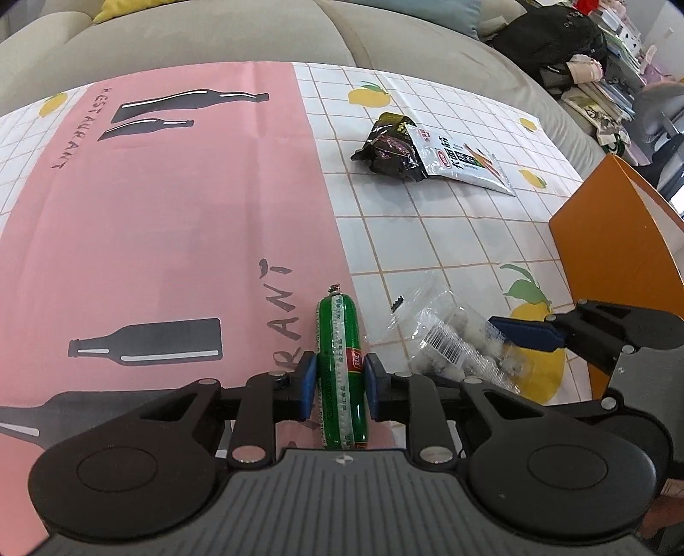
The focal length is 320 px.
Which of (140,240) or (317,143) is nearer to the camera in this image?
(140,240)

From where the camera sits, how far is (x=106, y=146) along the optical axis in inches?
8.34

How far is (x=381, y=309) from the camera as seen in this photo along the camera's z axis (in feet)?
0.641

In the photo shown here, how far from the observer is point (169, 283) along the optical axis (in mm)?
170

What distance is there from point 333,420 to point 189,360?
8.2 centimetres

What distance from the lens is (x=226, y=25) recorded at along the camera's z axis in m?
0.397

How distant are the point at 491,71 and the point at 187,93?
654 mm

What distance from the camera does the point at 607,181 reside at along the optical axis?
20.8 centimetres

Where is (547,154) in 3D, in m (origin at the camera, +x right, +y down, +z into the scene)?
(0.330, -0.213, 0.408)

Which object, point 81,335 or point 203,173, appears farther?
point 203,173

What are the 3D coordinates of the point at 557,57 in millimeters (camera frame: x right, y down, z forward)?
(679, -724, 637)

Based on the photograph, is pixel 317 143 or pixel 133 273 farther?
pixel 317 143

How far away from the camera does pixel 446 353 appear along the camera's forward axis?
0.173 m

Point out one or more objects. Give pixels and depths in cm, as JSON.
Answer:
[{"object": "tablecloth", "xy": [193, 222], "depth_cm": 19.5}, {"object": "green sausage", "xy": [342, 376], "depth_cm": 13.9}]

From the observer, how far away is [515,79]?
1.920 feet

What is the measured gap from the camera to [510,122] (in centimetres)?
42.9

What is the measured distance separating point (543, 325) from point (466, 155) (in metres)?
0.196

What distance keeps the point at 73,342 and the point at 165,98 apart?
272 millimetres
